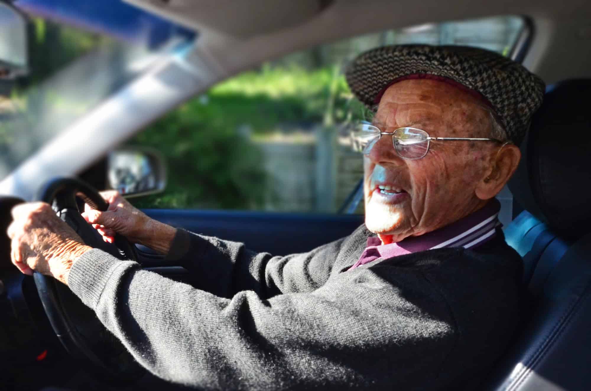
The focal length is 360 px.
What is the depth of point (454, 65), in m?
0.47
